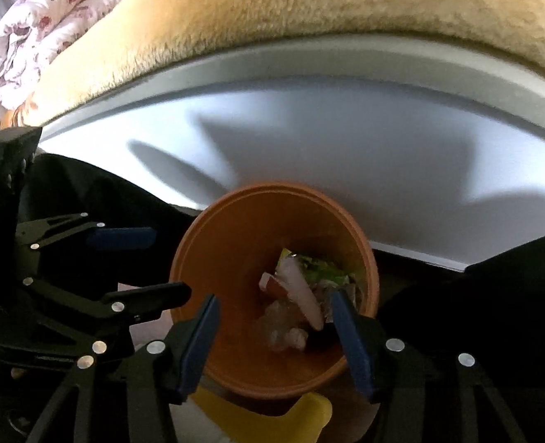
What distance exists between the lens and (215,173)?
0.349m

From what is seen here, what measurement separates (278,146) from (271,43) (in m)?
0.137

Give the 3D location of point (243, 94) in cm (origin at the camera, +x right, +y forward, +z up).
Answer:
(-2.2, 18.0, 9.9)

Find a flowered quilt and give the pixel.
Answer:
[47,27]

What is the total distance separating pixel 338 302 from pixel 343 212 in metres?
0.154

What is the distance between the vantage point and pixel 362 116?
0.527 feet

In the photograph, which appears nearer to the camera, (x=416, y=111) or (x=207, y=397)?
(x=416, y=111)

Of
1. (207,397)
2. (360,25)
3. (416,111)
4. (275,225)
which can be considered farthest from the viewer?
(275,225)

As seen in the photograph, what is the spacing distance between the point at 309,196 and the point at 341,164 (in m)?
0.057

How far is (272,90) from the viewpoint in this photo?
168 mm

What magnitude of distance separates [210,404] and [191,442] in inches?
2.69

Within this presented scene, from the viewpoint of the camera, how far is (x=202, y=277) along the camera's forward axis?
0.329 meters

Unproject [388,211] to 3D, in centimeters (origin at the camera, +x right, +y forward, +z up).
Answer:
(13.6, 27.7, 1.3)

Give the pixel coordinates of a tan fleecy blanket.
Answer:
[315, 3]

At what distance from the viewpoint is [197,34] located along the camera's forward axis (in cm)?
9.7

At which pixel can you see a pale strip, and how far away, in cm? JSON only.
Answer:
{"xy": [300, 291], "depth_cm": 41.1}

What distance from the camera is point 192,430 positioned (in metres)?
0.175

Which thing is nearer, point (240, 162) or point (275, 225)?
point (240, 162)

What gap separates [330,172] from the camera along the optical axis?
0.817 ft

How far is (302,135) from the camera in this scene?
21.0cm
